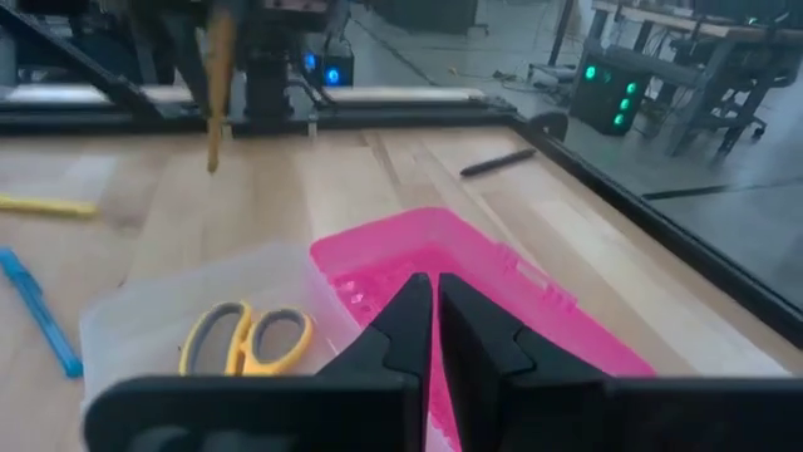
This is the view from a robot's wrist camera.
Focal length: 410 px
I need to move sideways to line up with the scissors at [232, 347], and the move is 111 millimetres to the left.
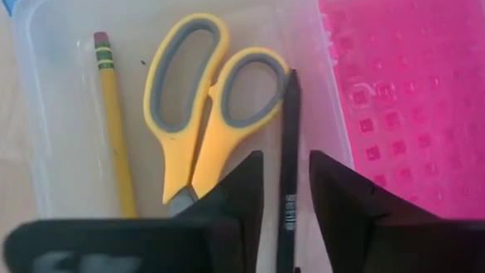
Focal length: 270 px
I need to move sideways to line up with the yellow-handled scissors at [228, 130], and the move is 26 millimetres to the left.
